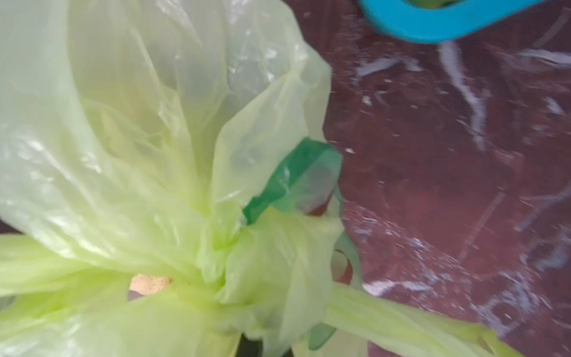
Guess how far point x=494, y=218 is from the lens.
24.6 centimetres
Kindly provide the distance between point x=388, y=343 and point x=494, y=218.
18.9 centimetres
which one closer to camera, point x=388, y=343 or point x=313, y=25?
point x=388, y=343
